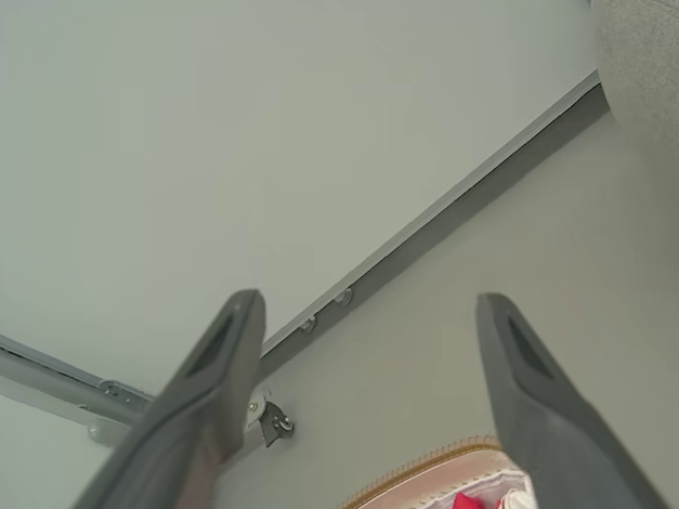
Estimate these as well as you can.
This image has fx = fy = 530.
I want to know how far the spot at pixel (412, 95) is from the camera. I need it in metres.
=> 0.679 metres
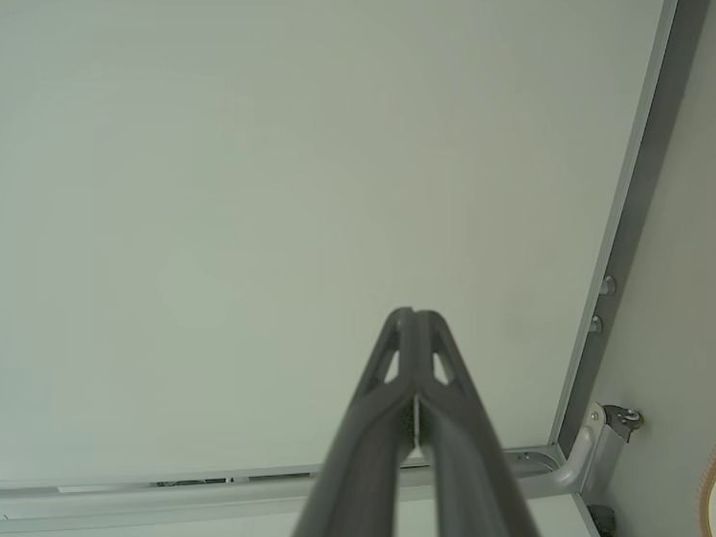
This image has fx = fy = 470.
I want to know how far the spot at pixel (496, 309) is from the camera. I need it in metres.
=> 0.810 metres
